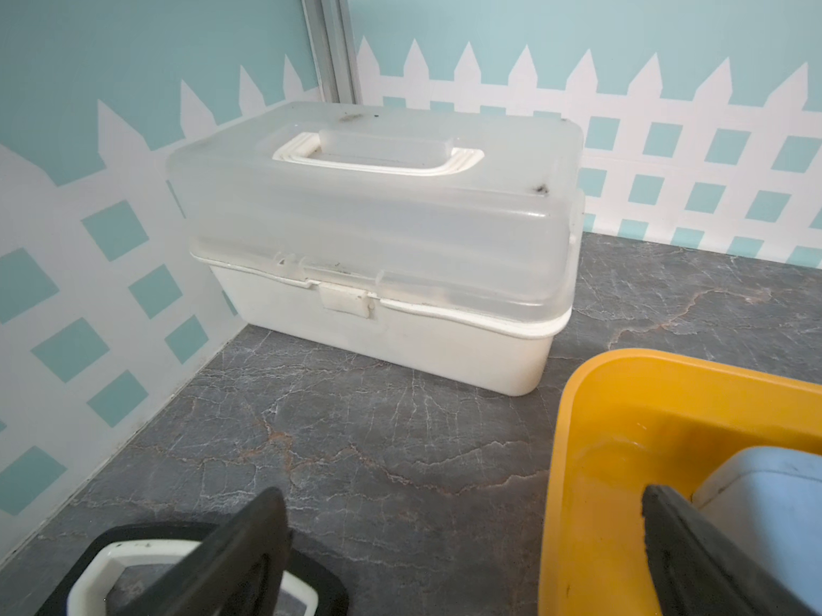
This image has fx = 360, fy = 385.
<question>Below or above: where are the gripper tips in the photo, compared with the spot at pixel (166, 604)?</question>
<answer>above</answer>
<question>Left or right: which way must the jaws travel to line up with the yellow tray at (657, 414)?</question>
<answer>right</answer>
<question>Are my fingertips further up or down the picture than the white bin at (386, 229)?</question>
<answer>down</answer>
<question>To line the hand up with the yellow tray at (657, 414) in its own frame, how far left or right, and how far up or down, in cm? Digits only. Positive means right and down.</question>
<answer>11.1, 5.4</answer>
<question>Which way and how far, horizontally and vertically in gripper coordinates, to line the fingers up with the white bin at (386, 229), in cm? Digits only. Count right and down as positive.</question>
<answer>-3.8, -3.8</answer>
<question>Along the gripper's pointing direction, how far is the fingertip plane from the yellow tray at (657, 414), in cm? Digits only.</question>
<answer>9.3</answer>
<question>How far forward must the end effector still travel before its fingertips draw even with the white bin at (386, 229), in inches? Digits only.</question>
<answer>4.7</answer>
